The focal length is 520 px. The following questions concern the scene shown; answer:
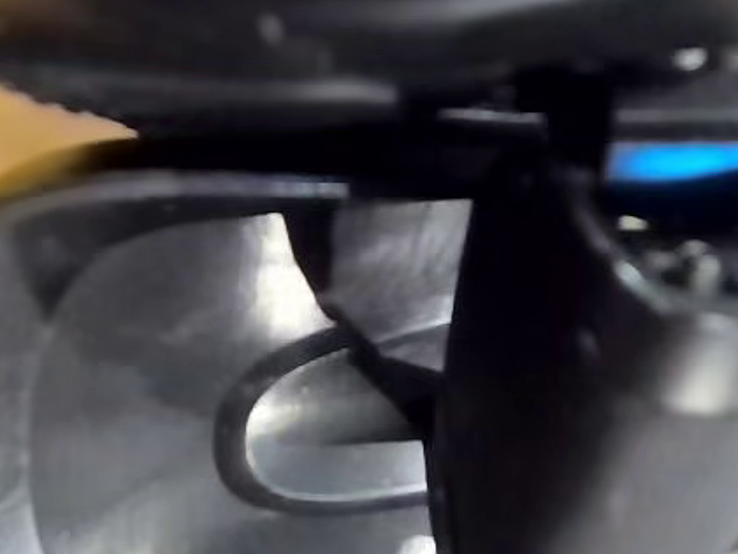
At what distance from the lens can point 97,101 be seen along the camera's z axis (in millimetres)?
57

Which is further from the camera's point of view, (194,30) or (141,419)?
(141,419)

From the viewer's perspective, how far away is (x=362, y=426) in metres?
0.12

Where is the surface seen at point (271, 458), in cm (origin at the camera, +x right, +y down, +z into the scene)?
(-2.2, 4.0, 11.8)

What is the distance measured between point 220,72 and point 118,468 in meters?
0.09

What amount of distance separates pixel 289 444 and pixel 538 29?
0.318 feet

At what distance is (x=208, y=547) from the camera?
12.2 centimetres

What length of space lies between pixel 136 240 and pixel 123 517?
0.07 m

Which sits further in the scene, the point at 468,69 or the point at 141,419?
the point at 141,419

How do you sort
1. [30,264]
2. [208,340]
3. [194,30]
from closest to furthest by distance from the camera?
[194,30], [30,264], [208,340]

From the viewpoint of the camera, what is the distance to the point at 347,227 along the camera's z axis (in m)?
0.09

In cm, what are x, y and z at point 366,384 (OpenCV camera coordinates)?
(-0.1, 2.3, 11.3)

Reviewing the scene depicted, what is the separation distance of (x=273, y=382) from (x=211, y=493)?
32mm

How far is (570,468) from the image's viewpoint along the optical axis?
0.06m

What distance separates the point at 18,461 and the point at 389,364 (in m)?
0.07

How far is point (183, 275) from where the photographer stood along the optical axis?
9.1 cm

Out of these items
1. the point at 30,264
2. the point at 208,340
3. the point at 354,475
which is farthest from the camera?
the point at 354,475

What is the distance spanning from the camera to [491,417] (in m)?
0.06

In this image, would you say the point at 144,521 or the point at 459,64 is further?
the point at 144,521

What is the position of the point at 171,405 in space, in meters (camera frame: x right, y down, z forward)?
(-0.041, 0.026, 0.107)

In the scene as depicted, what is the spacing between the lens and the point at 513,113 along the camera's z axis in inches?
2.38

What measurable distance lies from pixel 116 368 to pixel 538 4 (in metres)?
0.09

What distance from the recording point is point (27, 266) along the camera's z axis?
0.08 meters
